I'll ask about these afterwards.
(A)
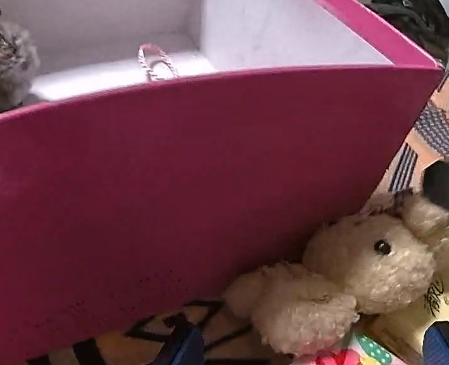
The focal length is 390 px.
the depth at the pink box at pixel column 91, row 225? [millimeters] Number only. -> 99
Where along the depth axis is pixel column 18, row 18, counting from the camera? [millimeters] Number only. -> 245
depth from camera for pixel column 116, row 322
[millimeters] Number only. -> 141
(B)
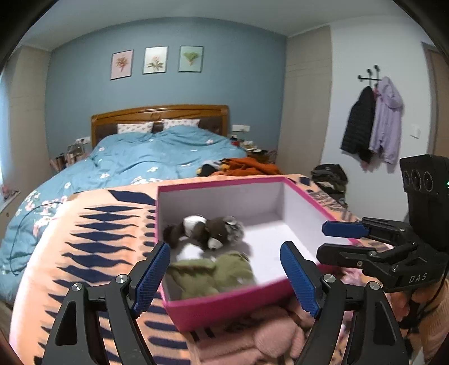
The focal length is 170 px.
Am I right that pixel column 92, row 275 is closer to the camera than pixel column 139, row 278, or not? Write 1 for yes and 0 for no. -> 0
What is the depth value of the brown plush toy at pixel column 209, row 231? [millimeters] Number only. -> 304
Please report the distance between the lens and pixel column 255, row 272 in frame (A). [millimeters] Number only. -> 148
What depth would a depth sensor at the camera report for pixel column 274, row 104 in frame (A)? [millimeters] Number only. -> 98
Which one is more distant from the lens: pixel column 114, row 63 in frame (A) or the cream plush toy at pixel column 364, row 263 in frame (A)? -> pixel column 114, row 63 in frame (A)
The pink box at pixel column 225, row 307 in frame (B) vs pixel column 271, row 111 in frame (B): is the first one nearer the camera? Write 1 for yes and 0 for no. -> 1
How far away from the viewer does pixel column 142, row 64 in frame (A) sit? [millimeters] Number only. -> 269
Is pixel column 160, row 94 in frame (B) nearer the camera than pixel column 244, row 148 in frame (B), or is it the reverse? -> pixel column 160, row 94 in frame (B)
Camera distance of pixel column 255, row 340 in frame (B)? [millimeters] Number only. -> 149
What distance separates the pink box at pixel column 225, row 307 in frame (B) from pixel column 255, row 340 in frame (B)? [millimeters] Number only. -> 63
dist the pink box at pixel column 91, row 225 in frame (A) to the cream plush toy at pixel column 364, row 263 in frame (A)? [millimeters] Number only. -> 95
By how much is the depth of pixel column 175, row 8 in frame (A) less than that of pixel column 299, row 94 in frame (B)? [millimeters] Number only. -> 1455
